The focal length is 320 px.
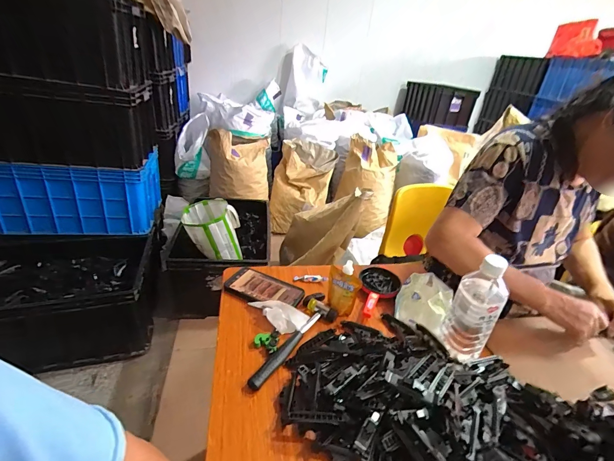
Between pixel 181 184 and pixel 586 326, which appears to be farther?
pixel 181 184

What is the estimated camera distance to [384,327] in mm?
638

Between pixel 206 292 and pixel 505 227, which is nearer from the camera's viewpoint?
pixel 505 227

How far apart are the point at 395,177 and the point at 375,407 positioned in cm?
188.7

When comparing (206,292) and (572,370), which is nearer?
(572,370)

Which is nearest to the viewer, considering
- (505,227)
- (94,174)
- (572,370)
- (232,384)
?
(232,384)

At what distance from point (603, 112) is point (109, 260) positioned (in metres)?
1.76

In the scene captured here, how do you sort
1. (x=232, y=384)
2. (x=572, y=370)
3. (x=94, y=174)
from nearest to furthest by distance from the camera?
(x=232, y=384)
(x=572, y=370)
(x=94, y=174)

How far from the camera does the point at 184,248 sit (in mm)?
1484

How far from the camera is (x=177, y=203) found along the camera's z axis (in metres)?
2.04

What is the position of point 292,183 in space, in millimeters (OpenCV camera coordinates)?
(-99, -317, 2162)

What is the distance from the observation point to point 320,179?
216.0 cm

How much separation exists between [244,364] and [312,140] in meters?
2.02

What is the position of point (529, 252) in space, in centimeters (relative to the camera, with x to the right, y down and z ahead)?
(52.0, 5.2, 74.6)

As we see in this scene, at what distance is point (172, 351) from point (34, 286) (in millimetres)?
605

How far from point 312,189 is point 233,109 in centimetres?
82.9

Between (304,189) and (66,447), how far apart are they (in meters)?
1.94

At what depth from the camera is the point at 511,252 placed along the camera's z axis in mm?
735

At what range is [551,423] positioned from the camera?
0.47 metres

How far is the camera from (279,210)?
218.6 centimetres

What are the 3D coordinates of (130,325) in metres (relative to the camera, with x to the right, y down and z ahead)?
(-0.802, 0.433, 1.456)

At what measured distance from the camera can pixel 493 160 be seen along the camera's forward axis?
2.213 ft

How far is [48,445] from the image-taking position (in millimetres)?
229
